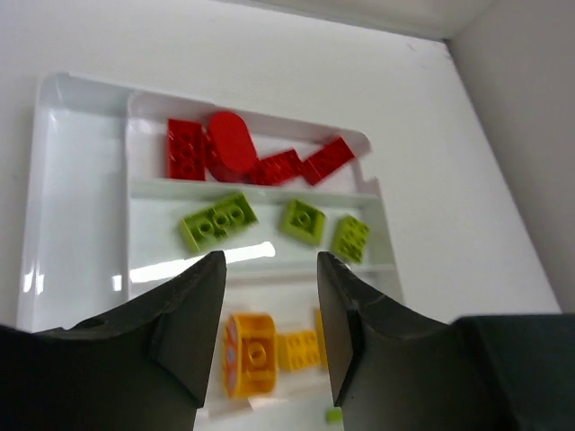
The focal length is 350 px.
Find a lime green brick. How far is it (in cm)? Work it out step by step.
Location: (302, 220)
Edges: (284, 214), (323, 230)
Size in the image = sqrt((323 - 284)^2 + (230 - 214)^2) = 42 px
True size ≈ 4.4 cm
Distance from the camera = focal length * true size / size in the image = 350 * 4.4 / 42 = 36.7 cm
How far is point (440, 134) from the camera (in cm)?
55.9
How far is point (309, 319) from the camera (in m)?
0.343
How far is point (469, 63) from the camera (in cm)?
67.1
